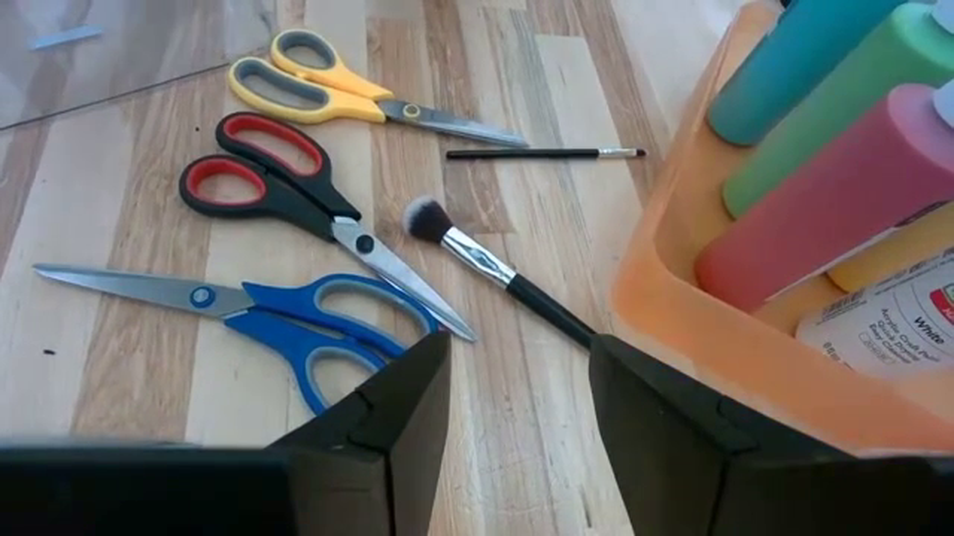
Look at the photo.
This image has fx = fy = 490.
Operator: Is the fluffy-tipped brush on the left or right of the gripper as seen in the photo?
Robot: Left.
Operator: tool tip to the blue scissors, distance please
Robot: 7.1in.
Operator: How much more forward travel do the fingers need to be level with the fluffy-tipped brush?
Robot: 6.9in.
